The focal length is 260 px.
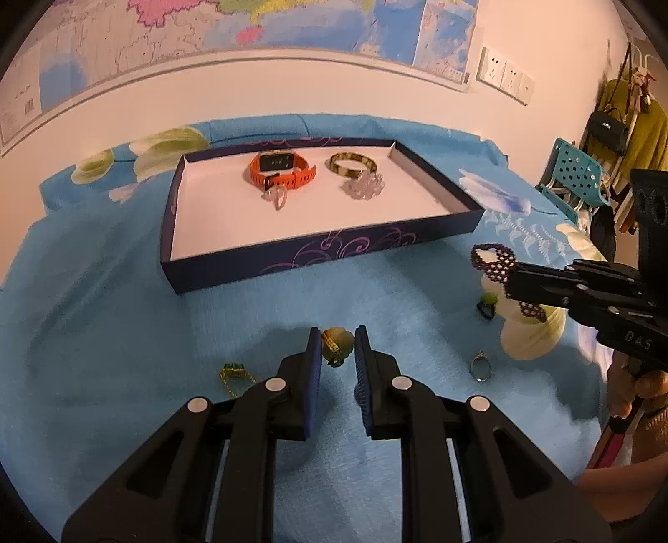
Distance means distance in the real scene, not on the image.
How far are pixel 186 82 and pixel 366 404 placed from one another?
40.6cm

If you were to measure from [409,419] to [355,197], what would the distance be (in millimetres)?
233

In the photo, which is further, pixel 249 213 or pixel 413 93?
pixel 413 93

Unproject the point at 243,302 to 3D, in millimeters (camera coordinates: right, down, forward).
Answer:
(-61, 22, 161)

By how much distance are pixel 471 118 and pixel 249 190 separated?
0.521m

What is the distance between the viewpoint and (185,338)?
135 millimetres

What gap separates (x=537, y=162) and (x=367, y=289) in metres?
0.945

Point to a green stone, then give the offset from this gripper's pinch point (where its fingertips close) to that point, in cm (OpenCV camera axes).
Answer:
[234,374], offset (-5.6, 2.3, -0.6)

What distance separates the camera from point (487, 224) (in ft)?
0.911

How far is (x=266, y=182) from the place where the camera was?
0.239 meters

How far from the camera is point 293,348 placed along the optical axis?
145mm

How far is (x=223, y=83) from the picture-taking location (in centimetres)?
26.5

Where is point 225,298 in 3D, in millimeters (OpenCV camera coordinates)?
(-74, 20, 161)

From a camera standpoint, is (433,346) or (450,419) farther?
(433,346)

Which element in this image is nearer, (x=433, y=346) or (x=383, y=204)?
(x=433, y=346)

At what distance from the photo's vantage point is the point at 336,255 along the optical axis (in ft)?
0.637

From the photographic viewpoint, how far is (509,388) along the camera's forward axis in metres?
0.137

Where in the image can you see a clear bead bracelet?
(365,185)

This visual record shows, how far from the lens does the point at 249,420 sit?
0.062 m

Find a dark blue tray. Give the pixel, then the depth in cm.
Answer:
(234, 272), 16.4 cm

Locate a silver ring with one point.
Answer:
[480,367]

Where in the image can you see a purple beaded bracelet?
(492,259)

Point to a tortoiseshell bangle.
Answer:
[351,163]
